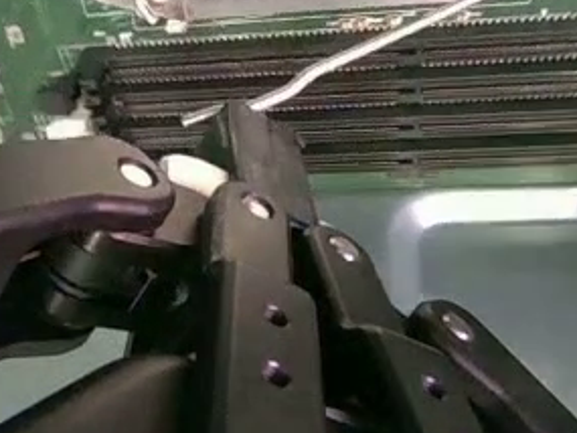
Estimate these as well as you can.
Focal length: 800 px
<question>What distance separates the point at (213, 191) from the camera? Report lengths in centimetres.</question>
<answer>13</answer>
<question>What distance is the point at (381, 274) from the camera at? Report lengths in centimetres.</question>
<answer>20</answer>
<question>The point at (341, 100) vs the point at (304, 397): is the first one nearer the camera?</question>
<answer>no</answer>
